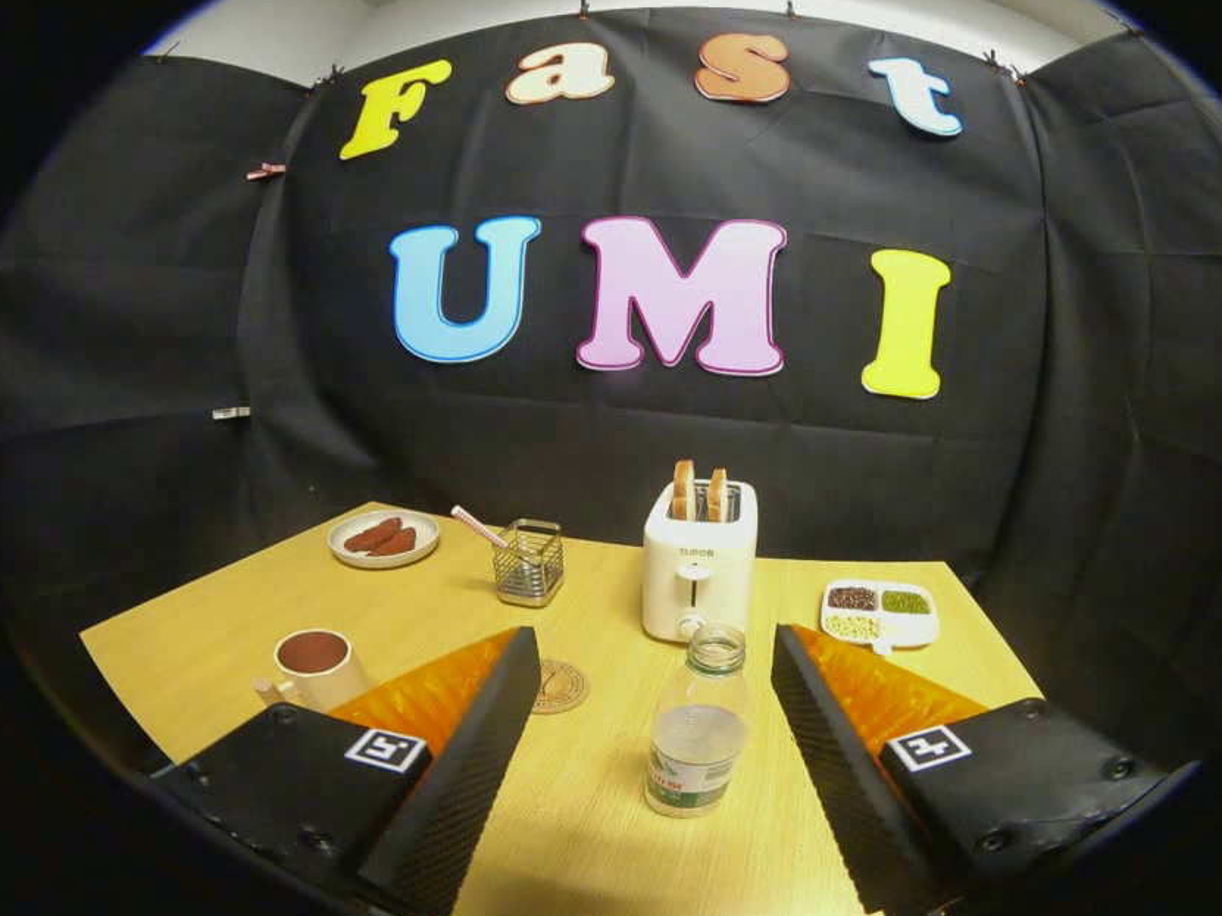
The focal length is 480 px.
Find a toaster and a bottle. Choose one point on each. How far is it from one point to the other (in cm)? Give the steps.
Toaster: pixel (699, 553), depth ≈ 50.0 cm
Bottle: pixel (699, 737), depth ≈ 22.7 cm
Gap across the image ≈ 6.0 cm
Depth gap = 50.0 − 22.7 = 27.3 cm
Distance = √(gap across the image² + depth gap²) = √(6.0² + 27.3²) = 28.0 cm
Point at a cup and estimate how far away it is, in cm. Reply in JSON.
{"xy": [313, 656], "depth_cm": 31.7}
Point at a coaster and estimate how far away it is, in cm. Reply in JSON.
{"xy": [562, 678], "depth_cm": 45.0}
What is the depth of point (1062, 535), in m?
0.723
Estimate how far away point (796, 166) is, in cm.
75.1
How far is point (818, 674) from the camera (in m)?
0.108
